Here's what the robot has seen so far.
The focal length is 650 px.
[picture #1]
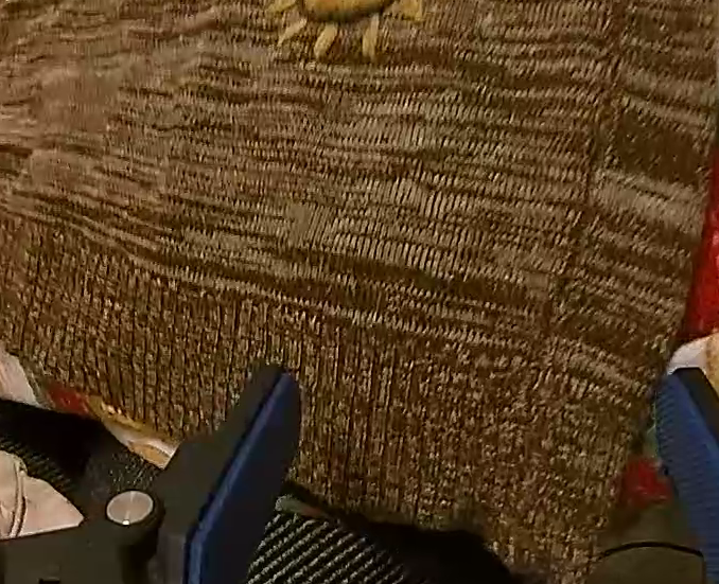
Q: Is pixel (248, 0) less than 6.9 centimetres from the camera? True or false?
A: False.
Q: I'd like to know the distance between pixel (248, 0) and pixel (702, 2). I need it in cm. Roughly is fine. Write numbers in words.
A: Twelve centimetres.
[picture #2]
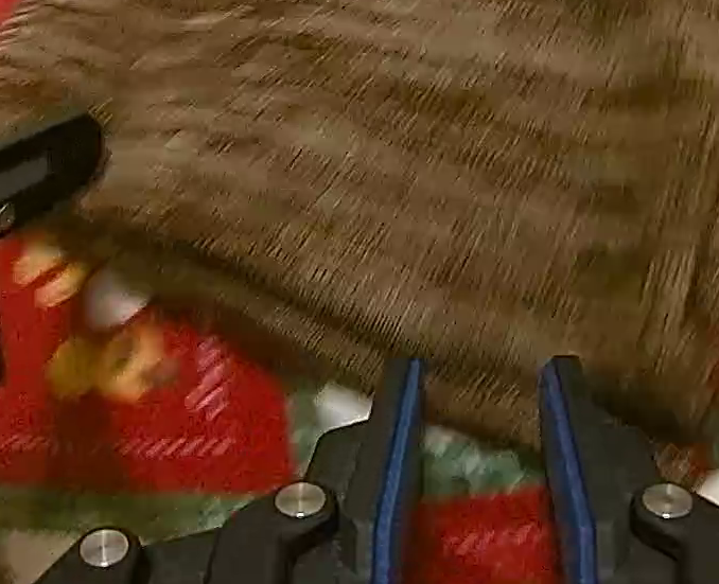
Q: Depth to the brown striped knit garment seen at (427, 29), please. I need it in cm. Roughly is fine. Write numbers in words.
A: Thirteen centimetres.
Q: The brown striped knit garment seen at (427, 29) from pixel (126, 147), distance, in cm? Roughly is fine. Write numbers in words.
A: Seven centimetres.
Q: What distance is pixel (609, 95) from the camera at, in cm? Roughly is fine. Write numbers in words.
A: Twelve centimetres.
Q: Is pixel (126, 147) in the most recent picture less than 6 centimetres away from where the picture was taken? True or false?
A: False.
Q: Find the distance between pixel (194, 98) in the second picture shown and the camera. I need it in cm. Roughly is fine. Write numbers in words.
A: Fourteen centimetres.
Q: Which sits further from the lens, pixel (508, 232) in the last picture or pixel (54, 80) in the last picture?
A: Pixel (54, 80) in the last picture.
